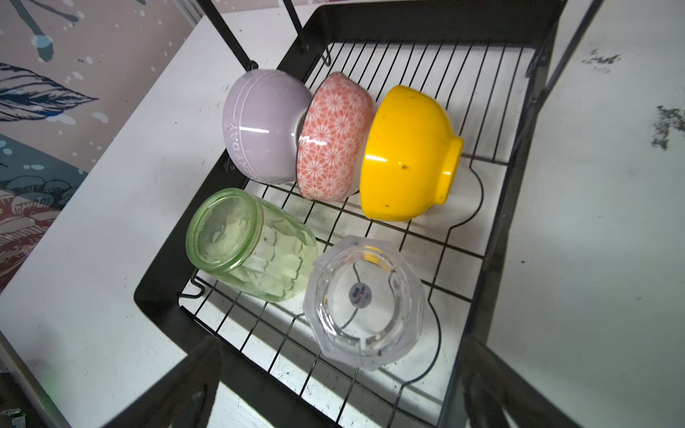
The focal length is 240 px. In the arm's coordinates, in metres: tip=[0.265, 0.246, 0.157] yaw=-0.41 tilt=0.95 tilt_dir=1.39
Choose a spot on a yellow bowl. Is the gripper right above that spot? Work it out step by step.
Yellow bowl: pixel (412, 153)
Going straight down, the gripper lands at: (388, 339)
Offset right in the image: about 0.040 m
Offset up in the image: about 0.109 m
Image right, in the arm's axes = (cos(yaw), sin(yaw)) = (cos(-0.41), sin(-0.41)) = (0.917, -0.399)
Image up, in the arm's axes = (-sin(yaw), cos(yaw)) = (0.399, 0.917)
Move = offset right * image right + offset up * image up = 0.040 * (0.917, -0.399) + 0.109 * (0.399, 0.917) = (0.080, 0.084) m
New position = tip + move = (0.265, 0.246) + (0.080, 0.084) = (0.345, 0.330) m
Distance to move = sqrt(0.080^2 + 0.084^2) = 0.116 m
Lined up (within 0.02 m)? 0.116 >= 0.02, so no
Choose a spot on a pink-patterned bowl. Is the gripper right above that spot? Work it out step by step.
Pink-patterned bowl: pixel (339, 119)
Going straight down, the gripper lands at: (388, 339)
Offset right in the image: about -0.010 m
Offset up in the image: about 0.145 m
Image right, in the arm's axes = (cos(yaw), sin(yaw)) = (cos(-0.41), sin(-0.41)) = (0.917, -0.399)
Image up, in the arm's axes = (-sin(yaw), cos(yaw)) = (0.399, 0.917)
Move = offset right * image right + offset up * image up = -0.010 * (0.917, -0.399) + 0.145 * (0.399, 0.917) = (0.049, 0.137) m
New position = tip + move = (0.265, 0.246) + (0.049, 0.137) = (0.314, 0.383) m
Distance to move = sqrt(0.049^2 + 0.137^2) = 0.145 m
Lined up (within 0.02 m)? 0.145 >= 0.02, so no
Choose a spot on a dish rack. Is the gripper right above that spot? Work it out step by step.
Dish rack: pixel (469, 52)
Going straight down, the gripper lands at: (388, 339)
Offset right in the image: about 0.131 m
Offset up in the image: about 0.300 m
Image right, in the arm's axes = (cos(yaw), sin(yaw)) = (cos(-0.41), sin(-0.41)) = (0.917, -0.399)
Image up, in the arm's axes = (-sin(yaw), cos(yaw)) = (0.399, 0.917)
Move = offset right * image right + offset up * image up = 0.131 * (0.917, -0.399) + 0.300 * (0.399, 0.917) = (0.240, 0.223) m
New position = tip + move = (0.265, 0.246) + (0.240, 0.223) = (0.505, 0.469) m
Distance to move = sqrt(0.240^2 + 0.223^2) = 0.328 m
Lined up (within 0.02 m)? 0.328 >= 0.02, so no
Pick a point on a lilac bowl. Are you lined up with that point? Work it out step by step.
Lilac bowl: pixel (269, 98)
Going straight down, the gripper lands at: (388, 339)
Offset right in the image: about -0.074 m
Offset up in the image: about 0.185 m
Image right, in the arm's axes = (cos(yaw), sin(yaw)) = (cos(-0.41), sin(-0.41)) = (0.917, -0.399)
Image up, in the arm's axes = (-sin(yaw), cos(yaw)) = (0.399, 0.917)
Move = offset right * image right + offset up * image up = -0.074 * (0.917, -0.399) + 0.185 * (0.399, 0.917) = (0.006, 0.199) m
New position = tip + move = (0.265, 0.246) + (0.006, 0.199) = (0.271, 0.445) m
Distance to move = sqrt(0.006^2 + 0.199^2) = 0.199 m
Lined up (within 0.02 m)? 0.199 >= 0.02, so no
